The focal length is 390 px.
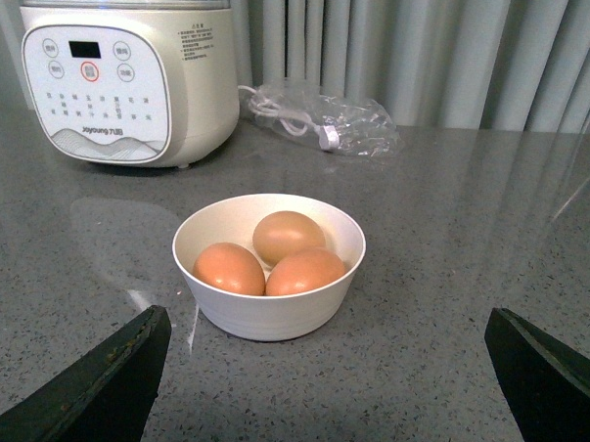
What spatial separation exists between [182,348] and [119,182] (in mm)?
260

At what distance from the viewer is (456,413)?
0.634ft

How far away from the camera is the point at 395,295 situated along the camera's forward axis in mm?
271

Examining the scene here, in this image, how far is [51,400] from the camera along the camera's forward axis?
6.4 cm

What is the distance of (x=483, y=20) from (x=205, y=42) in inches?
16.44

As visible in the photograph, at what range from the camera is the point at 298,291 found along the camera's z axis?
0.702 ft

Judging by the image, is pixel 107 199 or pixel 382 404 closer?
pixel 382 404

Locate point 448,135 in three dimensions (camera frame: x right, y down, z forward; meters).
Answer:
(0.235, -0.131, 0.601)

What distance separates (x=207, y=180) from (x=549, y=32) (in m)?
0.53

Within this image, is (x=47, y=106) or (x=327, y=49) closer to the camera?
(x=47, y=106)

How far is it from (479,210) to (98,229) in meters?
0.36

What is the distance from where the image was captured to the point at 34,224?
1.123 feet

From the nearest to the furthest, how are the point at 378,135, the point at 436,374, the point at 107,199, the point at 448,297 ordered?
the point at 436,374 < the point at 448,297 < the point at 107,199 < the point at 378,135

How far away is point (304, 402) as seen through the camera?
19.7cm

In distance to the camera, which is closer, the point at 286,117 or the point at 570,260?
the point at 570,260

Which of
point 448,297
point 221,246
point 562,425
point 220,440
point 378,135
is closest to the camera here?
point 562,425

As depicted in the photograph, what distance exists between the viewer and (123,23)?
1.144ft

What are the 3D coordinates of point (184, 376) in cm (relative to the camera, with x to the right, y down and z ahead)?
(-6.0, 8.5, 20.8)

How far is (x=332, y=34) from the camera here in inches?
23.19

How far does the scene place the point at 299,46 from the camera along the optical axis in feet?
1.97

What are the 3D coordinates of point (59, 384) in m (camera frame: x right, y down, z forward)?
(-0.042, 0.030, 0.068)

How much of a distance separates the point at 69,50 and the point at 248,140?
245 millimetres

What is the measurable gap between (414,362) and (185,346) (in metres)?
0.13
